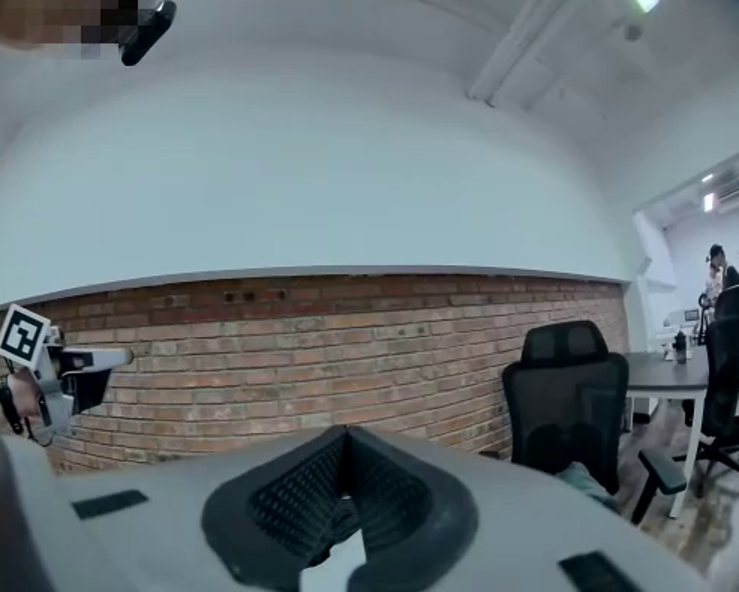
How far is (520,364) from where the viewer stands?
2.772 ft

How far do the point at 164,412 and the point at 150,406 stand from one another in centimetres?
6.1

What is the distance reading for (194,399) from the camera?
0.602 metres

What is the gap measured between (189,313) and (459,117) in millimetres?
1703

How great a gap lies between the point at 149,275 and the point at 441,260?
3.323 ft

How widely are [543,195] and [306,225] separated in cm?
142.1

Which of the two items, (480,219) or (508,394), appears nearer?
(508,394)

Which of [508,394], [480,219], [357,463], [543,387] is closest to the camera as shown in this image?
[357,463]

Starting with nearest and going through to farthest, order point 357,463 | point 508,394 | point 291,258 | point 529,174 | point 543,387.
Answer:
point 357,463 → point 291,258 → point 543,387 → point 508,394 → point 529,174

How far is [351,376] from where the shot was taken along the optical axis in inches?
30.33

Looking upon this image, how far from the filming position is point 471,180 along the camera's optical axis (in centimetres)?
99.6

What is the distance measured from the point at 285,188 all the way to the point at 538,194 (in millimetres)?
1410

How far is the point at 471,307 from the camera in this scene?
38.44 inches

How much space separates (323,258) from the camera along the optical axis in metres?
0.708

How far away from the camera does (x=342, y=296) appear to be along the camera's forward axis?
2.729ft

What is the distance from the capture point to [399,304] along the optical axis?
88.5 centimetres

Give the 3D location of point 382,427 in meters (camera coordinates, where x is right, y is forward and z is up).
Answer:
(0.055, 0.754, -0.481)

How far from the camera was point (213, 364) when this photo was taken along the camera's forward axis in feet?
2.138

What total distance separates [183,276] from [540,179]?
195.1 centimetres

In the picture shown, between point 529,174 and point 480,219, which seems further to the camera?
point 529,174

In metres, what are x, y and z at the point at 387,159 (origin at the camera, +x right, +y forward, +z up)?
(0.081, 0.884, 0.574)

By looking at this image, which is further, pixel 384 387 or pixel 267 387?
pixel 384 387

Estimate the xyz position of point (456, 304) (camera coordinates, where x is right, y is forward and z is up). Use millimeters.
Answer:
(377, 957, -37)
